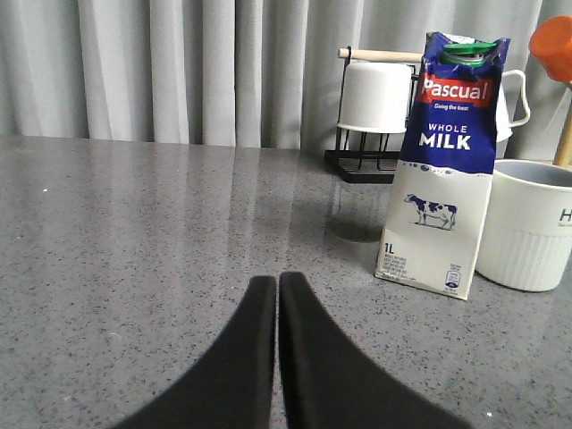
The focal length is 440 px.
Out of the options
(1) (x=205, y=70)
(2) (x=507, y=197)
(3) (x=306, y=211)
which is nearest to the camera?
(2) (x=507, y=197)

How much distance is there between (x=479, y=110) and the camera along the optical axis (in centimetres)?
31.4

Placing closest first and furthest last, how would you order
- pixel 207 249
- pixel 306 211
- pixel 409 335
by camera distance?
pixel 409 335 → pixel 207 249 → pixel 306 211

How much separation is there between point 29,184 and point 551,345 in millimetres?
552

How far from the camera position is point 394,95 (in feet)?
1.85

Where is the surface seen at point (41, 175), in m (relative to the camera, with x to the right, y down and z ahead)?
(-0.308, -0.024, 0.557)

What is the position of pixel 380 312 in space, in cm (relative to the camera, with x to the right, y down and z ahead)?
(7.1, 8.9, 33.4)

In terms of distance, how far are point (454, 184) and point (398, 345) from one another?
124 mm

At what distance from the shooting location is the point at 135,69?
720 mm

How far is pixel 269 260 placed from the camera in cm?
39.7

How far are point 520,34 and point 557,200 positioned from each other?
19.10 inches

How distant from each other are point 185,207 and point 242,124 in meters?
0.30

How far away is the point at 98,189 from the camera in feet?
1.73

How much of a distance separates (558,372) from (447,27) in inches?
23.68

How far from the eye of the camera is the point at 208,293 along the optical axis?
1.113ft

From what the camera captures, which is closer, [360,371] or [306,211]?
[360,371]

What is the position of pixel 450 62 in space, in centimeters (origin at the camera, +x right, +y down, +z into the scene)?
(11.6, -9.4, 31.2)

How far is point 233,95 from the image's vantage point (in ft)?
2.41

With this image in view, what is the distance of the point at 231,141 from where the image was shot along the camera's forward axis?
30.16 inches

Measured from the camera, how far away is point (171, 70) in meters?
0.70

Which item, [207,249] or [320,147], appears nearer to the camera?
[207,249]

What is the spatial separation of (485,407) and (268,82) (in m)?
0.60
